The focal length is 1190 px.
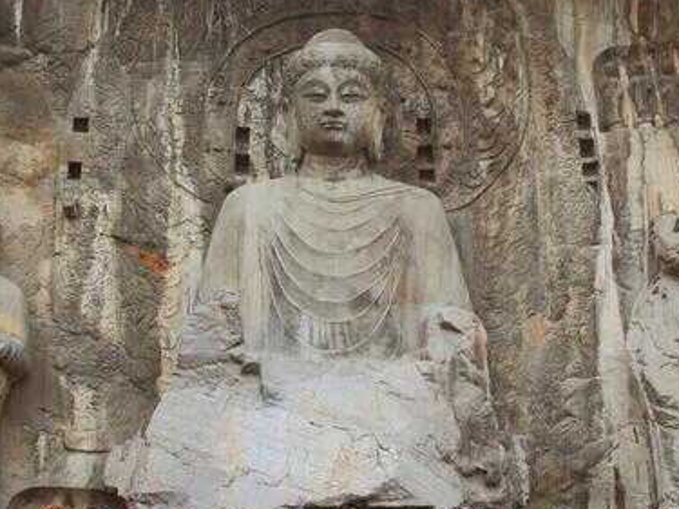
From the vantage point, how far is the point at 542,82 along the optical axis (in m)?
11.6

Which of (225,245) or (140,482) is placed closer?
(140,482)

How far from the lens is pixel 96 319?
1078 cm

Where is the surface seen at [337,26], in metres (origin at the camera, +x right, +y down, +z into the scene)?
(-0.02, -2.36, 12.38)

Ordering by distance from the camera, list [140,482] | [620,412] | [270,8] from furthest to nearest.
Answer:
[270,8]
[620,412]
[140,482]

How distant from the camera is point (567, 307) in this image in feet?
35.8

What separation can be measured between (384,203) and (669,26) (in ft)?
10.9

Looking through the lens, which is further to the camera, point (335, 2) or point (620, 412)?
point (335, 2)

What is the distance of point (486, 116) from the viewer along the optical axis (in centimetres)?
1194

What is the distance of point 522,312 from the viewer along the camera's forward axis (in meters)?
11.2

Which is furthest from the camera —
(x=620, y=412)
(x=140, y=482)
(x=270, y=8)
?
(x=270, y=8)

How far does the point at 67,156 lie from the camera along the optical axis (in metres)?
11.3

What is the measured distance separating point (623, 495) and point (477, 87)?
4.37m

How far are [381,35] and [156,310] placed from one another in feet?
12.3

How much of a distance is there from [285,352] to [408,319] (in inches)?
46.0

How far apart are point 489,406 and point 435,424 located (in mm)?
673

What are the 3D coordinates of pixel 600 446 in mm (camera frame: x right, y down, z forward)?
(2248, 1655, 10294)

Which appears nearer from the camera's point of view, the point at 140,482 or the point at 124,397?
the point at 140,482

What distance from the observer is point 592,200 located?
11.2m

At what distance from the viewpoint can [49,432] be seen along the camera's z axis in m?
10.3

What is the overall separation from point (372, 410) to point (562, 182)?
358 cm

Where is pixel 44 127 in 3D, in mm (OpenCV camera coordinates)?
(-2833, -1216, 11454)

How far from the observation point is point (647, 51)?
11.5m
